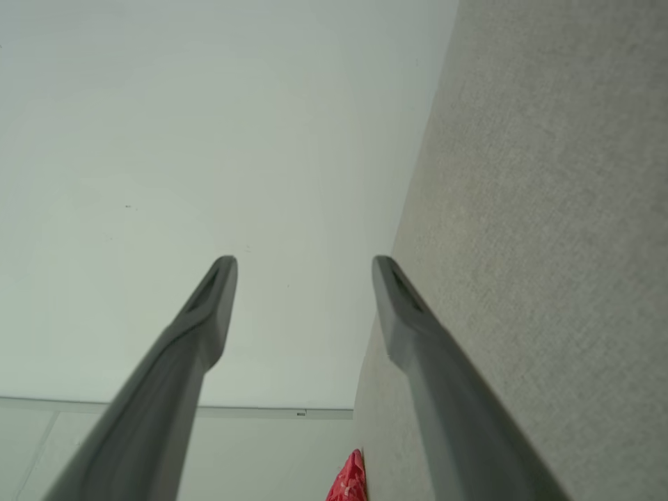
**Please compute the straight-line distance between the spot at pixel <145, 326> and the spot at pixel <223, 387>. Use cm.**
32.7 centimetres

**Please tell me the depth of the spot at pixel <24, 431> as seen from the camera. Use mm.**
857 millimetres

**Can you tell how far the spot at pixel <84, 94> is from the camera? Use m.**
0.526 metres

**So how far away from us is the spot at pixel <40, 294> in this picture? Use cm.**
78.9 centimetres

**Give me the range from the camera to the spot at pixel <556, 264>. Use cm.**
18.5 centimetres

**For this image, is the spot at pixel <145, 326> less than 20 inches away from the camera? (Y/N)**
N

